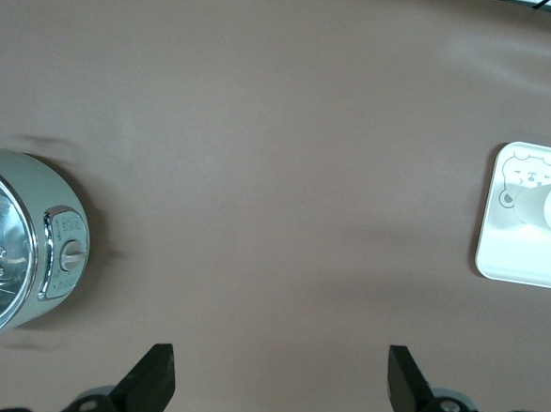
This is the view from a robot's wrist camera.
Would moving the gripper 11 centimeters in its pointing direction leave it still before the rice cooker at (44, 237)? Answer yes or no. yes
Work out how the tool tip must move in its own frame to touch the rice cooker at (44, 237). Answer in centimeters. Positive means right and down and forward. (-30.0, -2.6, 27.0)
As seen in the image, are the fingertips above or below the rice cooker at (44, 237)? below
